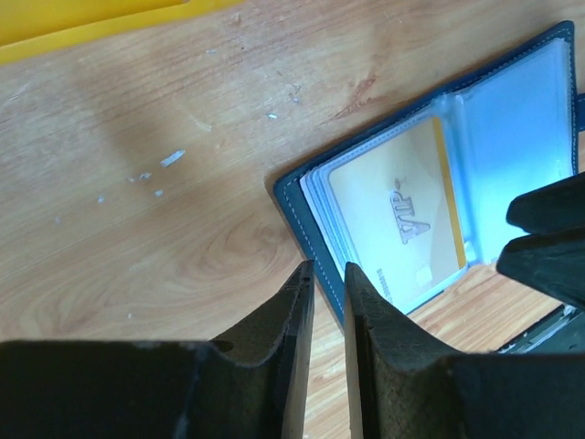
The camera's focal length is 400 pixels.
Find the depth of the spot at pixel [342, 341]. 203mm
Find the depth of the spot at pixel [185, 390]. 32mm
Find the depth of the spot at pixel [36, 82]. 120mm
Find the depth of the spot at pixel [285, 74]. 142mm
